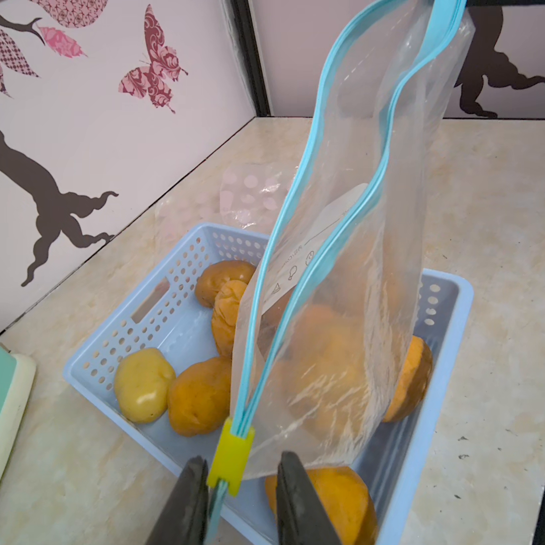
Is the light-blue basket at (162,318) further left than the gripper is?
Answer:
Yes
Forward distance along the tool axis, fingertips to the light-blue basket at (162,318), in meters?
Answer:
It's 0.319 meters.
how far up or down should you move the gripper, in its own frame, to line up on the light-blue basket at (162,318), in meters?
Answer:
Move 0.149 meters down.
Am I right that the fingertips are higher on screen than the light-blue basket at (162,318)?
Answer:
No.
